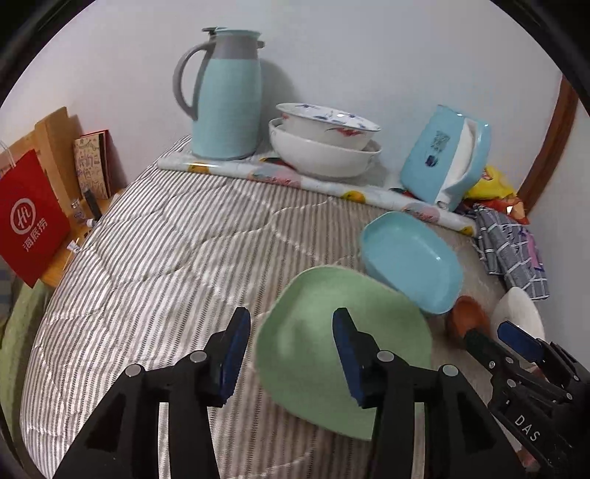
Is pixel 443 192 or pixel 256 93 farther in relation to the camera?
pixel 443 192

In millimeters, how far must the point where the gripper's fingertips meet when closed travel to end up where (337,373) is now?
80

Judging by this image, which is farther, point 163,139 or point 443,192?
point 163,139

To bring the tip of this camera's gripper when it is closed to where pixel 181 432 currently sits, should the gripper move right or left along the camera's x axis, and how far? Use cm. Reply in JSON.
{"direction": "left", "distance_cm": 3.0}

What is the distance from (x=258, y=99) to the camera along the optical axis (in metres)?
0.318

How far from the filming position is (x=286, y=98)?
1.266ft

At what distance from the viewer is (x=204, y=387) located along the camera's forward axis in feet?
0.214

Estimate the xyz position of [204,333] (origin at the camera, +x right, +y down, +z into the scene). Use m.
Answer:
(-0.076, 0.068, 0.180)

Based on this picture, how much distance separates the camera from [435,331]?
21.3 centimetres

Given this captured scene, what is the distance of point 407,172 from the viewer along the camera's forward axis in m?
0.387

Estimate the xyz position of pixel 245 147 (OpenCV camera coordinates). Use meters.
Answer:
(-0.082, -0.192, 0.362)

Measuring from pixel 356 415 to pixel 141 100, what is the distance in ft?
2.296

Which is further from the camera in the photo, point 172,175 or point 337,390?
point 172,175

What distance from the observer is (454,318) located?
19.4 cm

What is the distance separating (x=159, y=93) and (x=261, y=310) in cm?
54.3

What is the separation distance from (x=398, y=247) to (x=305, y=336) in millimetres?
182

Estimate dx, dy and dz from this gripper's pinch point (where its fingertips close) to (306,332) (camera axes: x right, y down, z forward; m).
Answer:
(0.013, 0.030, 0.053)

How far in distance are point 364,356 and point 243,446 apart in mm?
131

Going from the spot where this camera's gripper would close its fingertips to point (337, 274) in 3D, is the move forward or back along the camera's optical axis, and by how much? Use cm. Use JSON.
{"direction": "forward", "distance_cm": 7.9}

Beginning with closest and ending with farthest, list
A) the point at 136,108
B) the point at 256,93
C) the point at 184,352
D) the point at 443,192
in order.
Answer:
the point at 184,352
the point at 256,93
the point at 443,192
the point at 136,108

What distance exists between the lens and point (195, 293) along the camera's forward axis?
203 millimetres

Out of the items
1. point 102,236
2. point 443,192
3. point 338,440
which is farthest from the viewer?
point 443,192

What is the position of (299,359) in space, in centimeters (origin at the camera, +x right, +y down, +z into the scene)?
(0.6, 8.3, 16.7)

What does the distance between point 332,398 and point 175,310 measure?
15.6 cm

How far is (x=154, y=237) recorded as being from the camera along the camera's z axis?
23.6 centimetres

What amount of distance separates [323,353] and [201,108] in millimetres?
379

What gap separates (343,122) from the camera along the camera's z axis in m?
0.388
